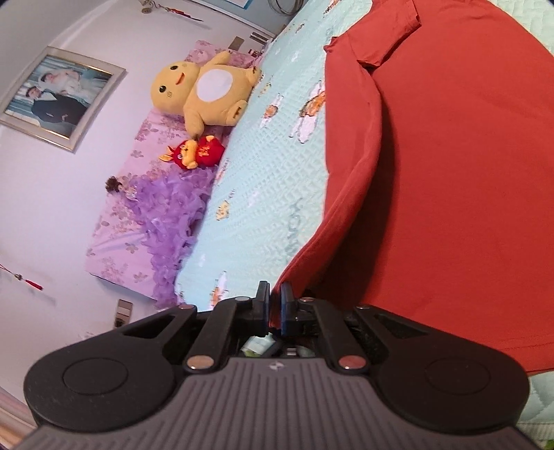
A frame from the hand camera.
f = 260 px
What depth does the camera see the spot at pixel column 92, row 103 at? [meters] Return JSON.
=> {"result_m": 1.246}
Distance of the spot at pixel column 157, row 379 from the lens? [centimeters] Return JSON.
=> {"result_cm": 4.5}
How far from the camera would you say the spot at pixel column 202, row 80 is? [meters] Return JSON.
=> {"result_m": 1.224}
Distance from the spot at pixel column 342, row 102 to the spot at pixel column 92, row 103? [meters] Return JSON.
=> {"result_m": 1.744}
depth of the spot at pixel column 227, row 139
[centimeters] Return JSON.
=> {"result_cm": 135.7}
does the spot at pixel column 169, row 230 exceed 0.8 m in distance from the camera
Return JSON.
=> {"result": true}
